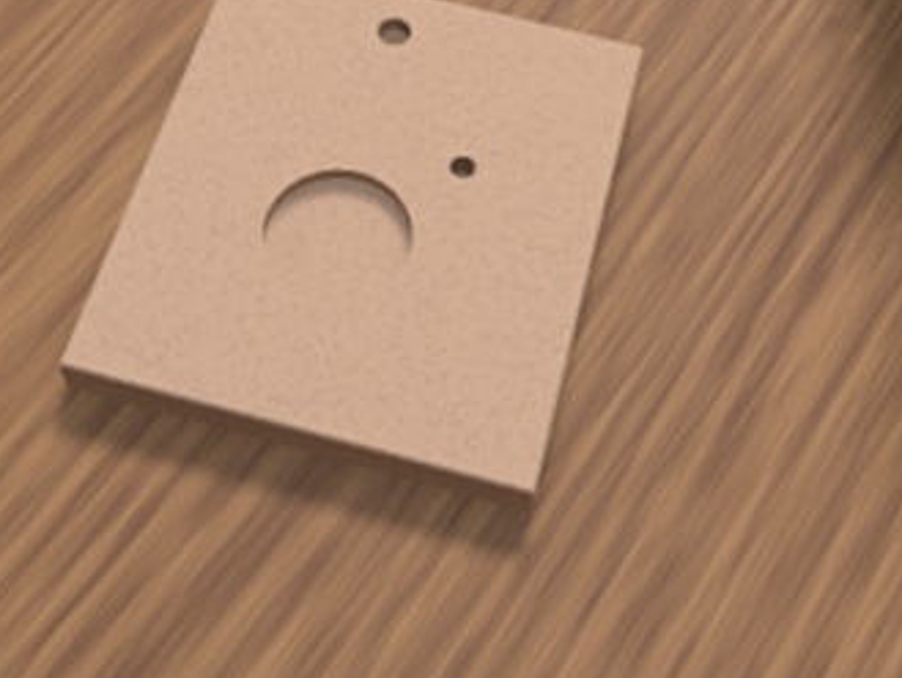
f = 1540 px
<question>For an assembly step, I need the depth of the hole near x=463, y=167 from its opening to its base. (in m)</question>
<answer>0.006 metres</answer>
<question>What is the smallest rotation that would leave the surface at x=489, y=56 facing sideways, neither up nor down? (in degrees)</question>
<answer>90°</answer>
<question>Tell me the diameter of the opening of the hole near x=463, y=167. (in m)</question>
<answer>0.005 metres</answer>
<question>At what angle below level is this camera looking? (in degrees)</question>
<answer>65°</answer>
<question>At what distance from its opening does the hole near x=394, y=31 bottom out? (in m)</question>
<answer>0.004 metres</answer>
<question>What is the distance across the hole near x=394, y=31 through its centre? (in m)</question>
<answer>0.007 metres</answer>
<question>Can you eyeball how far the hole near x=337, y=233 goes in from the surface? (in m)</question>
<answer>0.003 metres</answer>
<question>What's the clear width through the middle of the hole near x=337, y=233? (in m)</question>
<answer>0.027 metres</answer>
